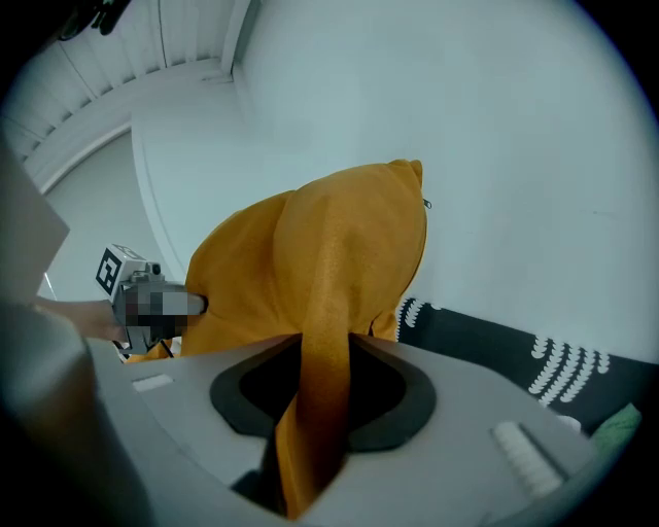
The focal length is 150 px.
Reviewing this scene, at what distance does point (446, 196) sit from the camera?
1.193 feet

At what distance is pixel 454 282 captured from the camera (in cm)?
43.9

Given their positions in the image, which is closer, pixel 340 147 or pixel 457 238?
pixel 457 238

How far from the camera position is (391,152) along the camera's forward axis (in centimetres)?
43.2

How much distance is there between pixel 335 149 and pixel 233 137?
1.141 metres

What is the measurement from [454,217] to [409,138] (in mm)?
273

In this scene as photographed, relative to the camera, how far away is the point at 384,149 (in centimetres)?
44.4

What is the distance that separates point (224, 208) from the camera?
1093 millimetres

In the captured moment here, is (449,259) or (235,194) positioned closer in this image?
(449,259)

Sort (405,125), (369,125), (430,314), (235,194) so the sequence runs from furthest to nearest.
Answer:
(235,194), (430,314), (369,125), (405,125)

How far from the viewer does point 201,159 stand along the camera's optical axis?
3.208 feet

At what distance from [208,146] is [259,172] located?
24.31 inches

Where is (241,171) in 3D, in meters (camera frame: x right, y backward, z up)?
(-0.722, -1.104, 0.754)

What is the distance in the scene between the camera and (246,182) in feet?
3.700

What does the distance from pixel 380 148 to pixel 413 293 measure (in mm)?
579

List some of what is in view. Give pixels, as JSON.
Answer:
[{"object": "orange pillow", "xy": [331, 300]}]

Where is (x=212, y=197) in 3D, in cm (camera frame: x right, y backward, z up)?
(-94.3, -105.5, 52.5)

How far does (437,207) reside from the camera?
1.312 feet
